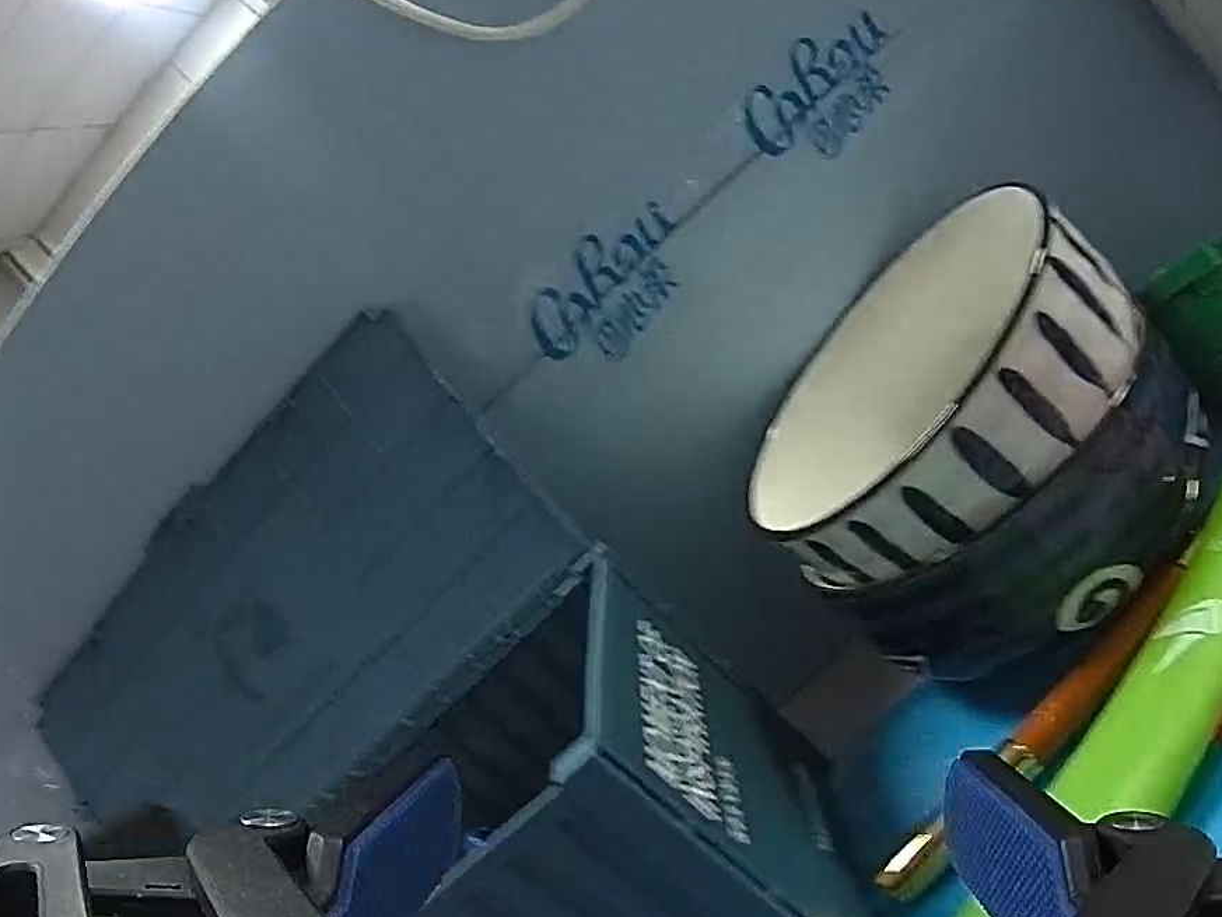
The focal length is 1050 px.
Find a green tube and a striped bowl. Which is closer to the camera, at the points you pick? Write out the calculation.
Green tube: pixel (1140, 755), depth ≈ 18.7 cm
Striped bowl: pixel (923, 350), depth ≈ 27.6 cm
Comparison: 18.7 < 27.6
Answer: green tube
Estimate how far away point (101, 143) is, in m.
3.701
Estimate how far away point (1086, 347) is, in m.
0.211
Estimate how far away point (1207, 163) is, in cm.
30.1
